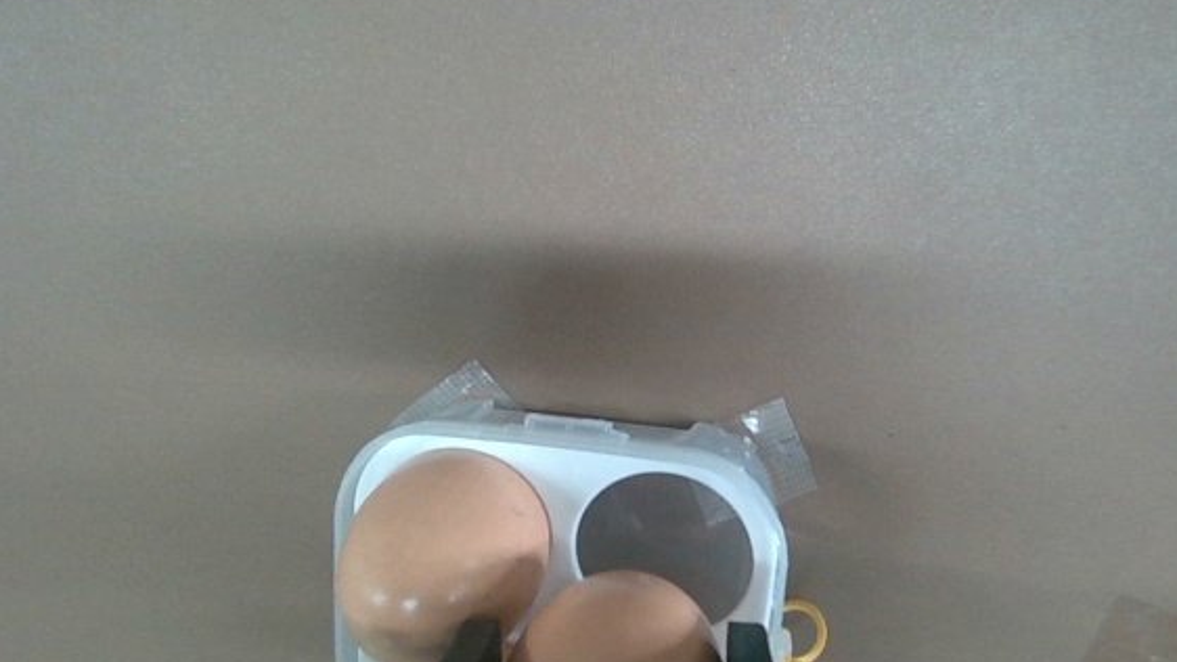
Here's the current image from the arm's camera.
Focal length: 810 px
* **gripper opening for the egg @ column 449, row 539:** 4.4 centimetres
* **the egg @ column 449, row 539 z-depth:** 15.5 centimetres
